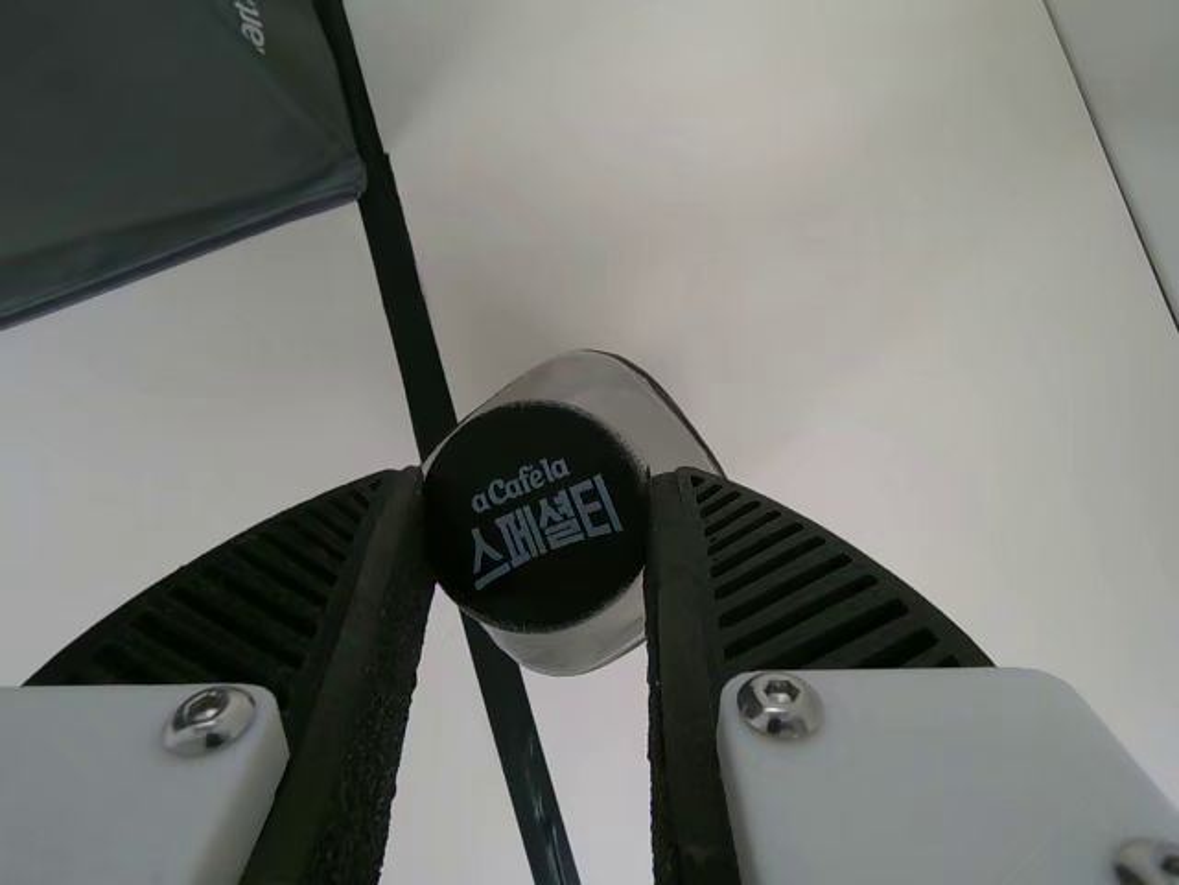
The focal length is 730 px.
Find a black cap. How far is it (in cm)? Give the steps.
Position in the image: (535, 487)
Edge pixels: (536, 402), (536, 631)
Span in pixels = 631 - 402 = 229 px
Actual span ≈ 3.6 cm
Depth = focal length * actual span / span in pixels = 730 * 3.6 / 229 = 11.5 cm
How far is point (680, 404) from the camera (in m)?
0.310
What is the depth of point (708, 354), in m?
0.312
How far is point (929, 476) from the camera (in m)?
0.298
